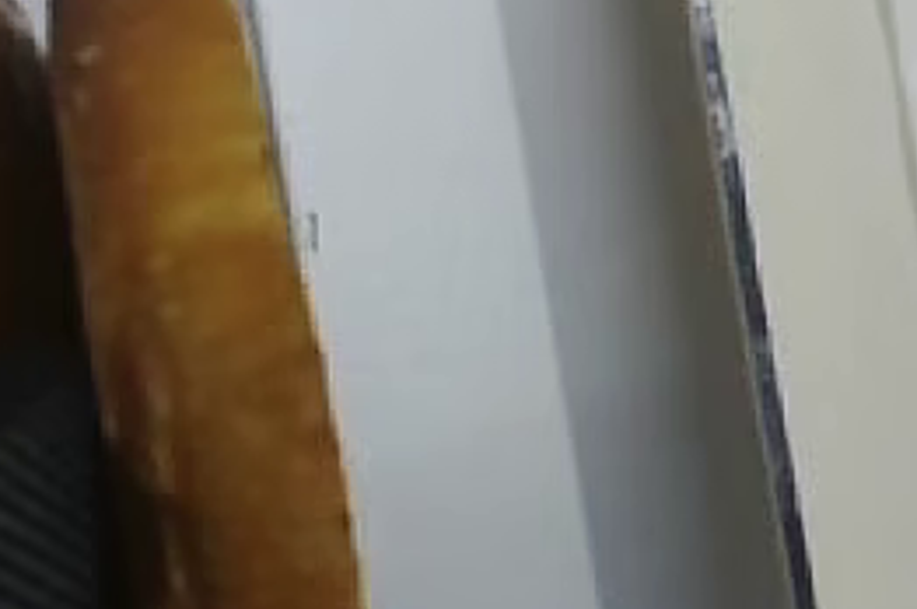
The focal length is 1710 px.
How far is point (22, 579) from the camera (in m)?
0.11
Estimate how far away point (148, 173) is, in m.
0.13
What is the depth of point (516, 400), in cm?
23.2
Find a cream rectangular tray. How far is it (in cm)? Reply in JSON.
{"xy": [768, 54], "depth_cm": 23.6}
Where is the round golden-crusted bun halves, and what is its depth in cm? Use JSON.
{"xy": [204, 439], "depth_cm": 12.4}
